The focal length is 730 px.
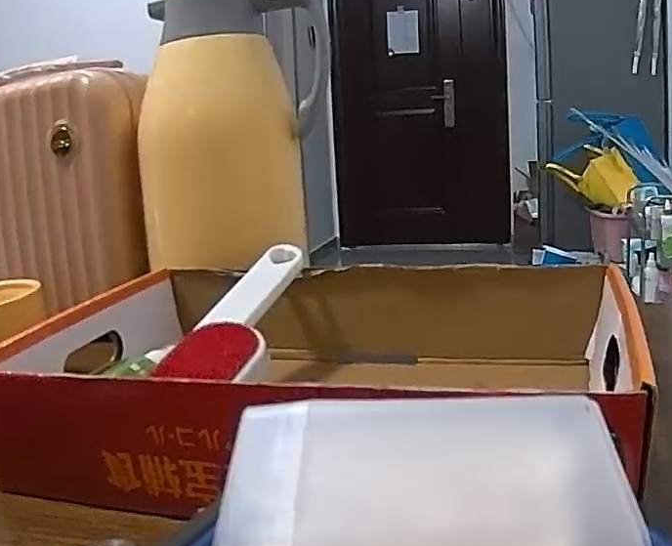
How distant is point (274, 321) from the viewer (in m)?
0.527

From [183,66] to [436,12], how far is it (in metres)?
4.329

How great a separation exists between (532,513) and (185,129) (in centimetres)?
49.9

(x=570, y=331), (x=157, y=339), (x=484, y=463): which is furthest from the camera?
(x=157, y=339)

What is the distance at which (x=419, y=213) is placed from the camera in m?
4.812

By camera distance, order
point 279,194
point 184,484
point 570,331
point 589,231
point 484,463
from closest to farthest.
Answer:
point 484,463 → point 184,484 → point 570,331 → point 279,194 → point 589,231

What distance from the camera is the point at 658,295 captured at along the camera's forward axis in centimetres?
192.8

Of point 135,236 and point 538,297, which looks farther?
point 135,236

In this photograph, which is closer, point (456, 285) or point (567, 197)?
point (456, 285)

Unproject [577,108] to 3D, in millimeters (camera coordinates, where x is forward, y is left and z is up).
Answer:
(2859, -985, 699)

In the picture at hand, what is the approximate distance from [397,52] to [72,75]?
4.322 meters

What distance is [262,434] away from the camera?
0.437ft

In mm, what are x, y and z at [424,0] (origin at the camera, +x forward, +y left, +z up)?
(4543, -537, 1805)

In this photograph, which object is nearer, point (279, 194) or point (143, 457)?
point (143, 457)

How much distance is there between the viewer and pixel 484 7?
174.79 inches

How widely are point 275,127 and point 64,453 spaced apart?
0.334 metres

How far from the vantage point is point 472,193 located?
4672 mm

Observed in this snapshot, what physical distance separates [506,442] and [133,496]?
0.242 m

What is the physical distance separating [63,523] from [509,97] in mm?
4538

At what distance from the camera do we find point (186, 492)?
31.0cm

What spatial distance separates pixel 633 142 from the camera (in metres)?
2.412

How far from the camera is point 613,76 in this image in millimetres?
2798

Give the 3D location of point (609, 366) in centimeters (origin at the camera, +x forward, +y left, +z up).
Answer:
(38.0, -15.0, -5.1)
